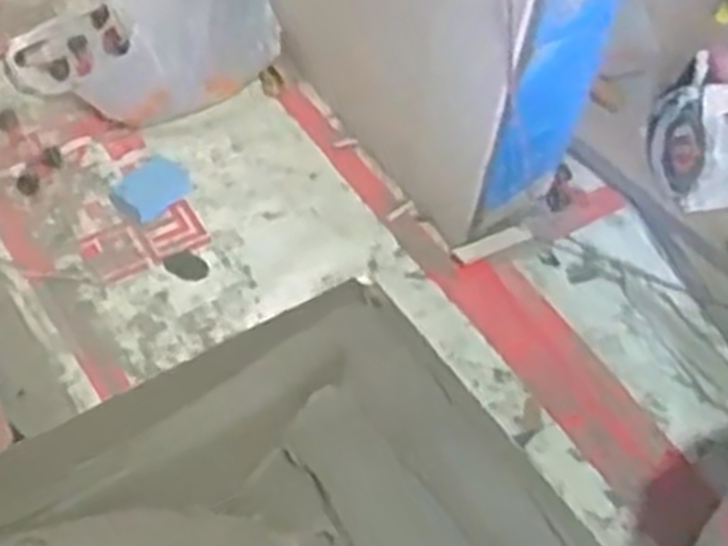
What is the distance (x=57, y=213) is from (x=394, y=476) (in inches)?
33.37

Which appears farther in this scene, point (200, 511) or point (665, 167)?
point (665, 167)

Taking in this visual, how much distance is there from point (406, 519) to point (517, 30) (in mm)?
623

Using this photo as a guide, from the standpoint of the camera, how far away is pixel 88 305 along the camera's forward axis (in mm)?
1335

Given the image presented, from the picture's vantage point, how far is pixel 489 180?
132.4 centimetres

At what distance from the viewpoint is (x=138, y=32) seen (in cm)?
143.4

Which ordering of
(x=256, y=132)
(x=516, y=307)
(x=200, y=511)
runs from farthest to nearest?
(x=256, y=132), (x=516, y=307), (x=200, y=511)

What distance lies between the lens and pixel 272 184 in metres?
1.481

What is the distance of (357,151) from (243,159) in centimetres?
16.9

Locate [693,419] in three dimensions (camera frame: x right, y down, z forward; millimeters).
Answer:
(386, 178, 1276)

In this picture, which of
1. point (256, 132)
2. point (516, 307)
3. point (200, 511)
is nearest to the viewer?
point (200, 511)

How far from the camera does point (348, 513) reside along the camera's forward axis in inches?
29.12

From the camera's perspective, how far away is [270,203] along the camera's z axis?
1.445 m

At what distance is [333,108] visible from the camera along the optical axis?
1572 millimetres

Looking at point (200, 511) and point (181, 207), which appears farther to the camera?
point (181, 207)

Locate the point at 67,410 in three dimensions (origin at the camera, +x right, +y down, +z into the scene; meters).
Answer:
(-0.366, 0.168, 1.216)

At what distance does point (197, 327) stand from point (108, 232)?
0.662 ft

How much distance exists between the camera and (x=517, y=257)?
1.436m

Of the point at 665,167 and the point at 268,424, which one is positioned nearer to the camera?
the point at 268,424

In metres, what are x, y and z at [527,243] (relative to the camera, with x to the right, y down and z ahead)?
(0.215, -0.037, 1.440)

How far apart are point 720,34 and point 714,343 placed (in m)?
0.620

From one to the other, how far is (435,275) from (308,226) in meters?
0.185

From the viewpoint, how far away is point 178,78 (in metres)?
1.484
